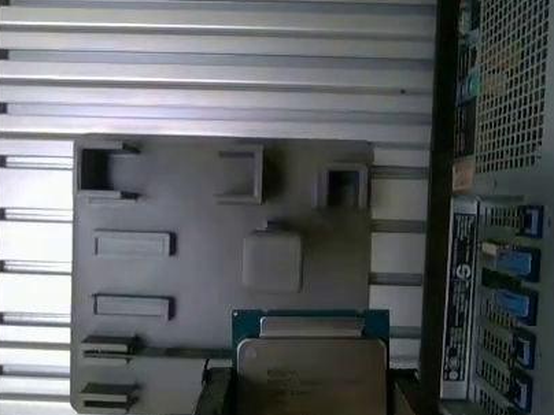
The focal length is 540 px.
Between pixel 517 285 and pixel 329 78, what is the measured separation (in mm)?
204

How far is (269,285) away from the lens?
10.13 inches

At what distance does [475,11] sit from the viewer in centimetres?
35.2

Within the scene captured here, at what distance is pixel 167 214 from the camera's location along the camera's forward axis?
39.5 centimetres

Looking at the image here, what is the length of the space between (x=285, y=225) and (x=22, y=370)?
22.9 cm

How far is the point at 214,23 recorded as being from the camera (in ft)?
1.315

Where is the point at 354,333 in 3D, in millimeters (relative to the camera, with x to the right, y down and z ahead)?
(23, 37, 159)

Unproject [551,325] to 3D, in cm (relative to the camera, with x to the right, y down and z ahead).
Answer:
(12.0, 5.2, 23.7)

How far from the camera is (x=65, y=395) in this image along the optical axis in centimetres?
40.3

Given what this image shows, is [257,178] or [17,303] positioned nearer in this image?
[257,178]

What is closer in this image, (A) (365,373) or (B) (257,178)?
(A) (365,373)

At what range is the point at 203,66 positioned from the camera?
1.315ft

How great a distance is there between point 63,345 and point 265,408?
0.299 meters

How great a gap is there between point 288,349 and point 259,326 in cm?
1.1

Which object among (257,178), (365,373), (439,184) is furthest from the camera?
(439,184)

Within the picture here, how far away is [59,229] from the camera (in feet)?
1.320

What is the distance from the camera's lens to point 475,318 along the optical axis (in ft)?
1.239

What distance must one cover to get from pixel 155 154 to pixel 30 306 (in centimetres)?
15.0

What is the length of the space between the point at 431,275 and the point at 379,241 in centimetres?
4.4

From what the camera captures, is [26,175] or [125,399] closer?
[125,399]

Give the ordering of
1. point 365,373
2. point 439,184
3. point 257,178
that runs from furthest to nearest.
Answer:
point 439,184 → point 257,178 → point 365,373

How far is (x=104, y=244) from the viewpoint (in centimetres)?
38.6

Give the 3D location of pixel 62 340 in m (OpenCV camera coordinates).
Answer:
(-0.162, 0.101, 0.403)
